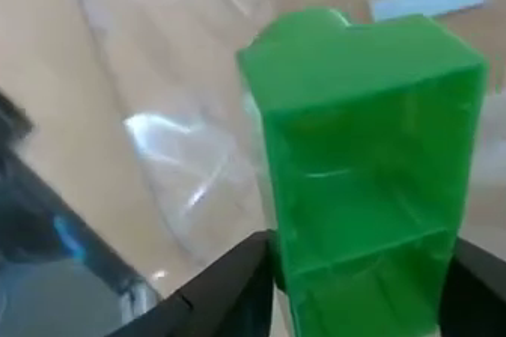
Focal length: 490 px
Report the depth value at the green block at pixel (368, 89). About 2.6 inches.
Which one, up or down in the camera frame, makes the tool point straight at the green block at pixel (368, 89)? That's a move up.
